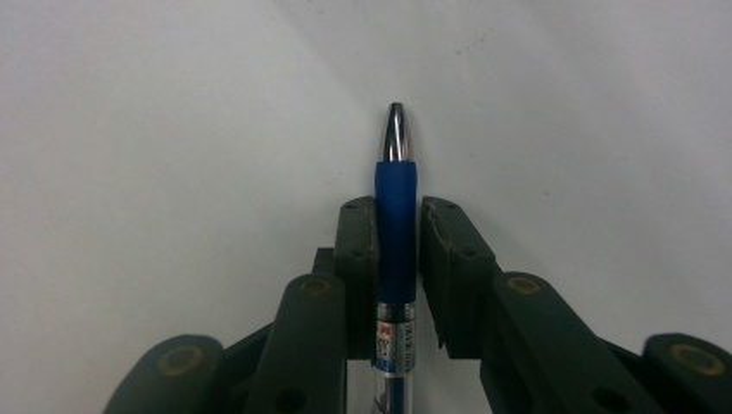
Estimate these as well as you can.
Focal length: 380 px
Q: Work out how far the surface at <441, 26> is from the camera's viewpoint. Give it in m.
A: 0.106 m.
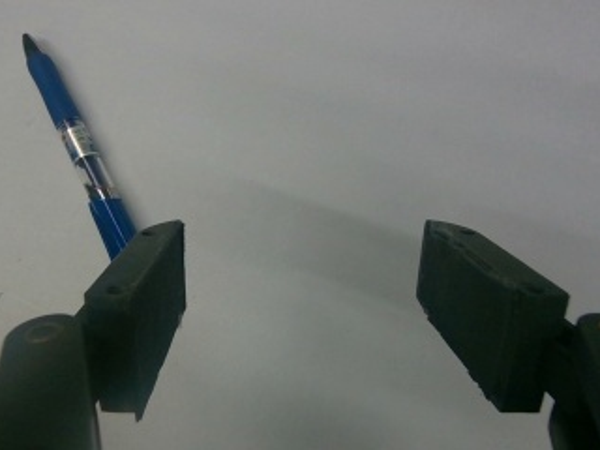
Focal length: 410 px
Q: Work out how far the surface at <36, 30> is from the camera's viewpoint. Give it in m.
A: 0.188 m.
